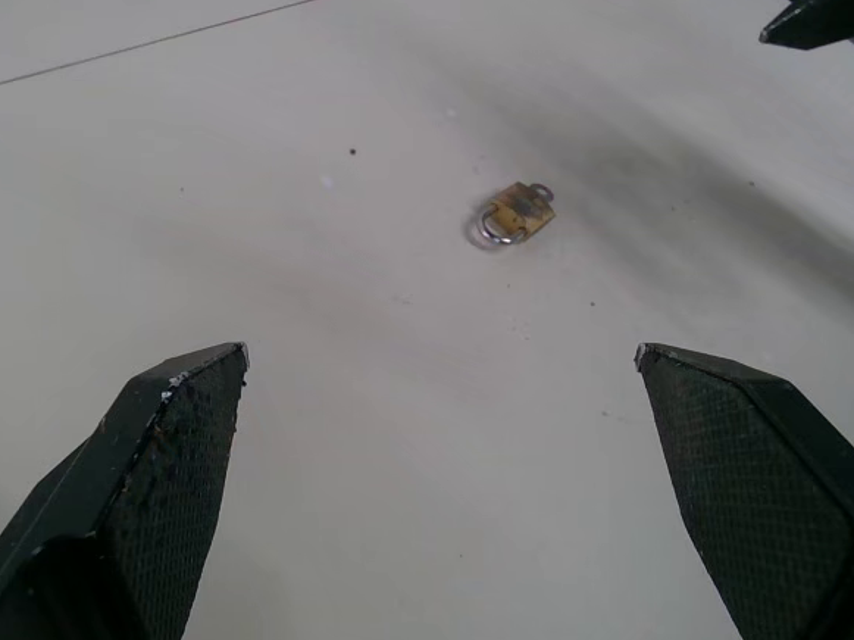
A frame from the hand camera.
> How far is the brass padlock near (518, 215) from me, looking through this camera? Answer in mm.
About 239 millimeters.
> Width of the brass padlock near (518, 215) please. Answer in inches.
Maybe 1 inch.
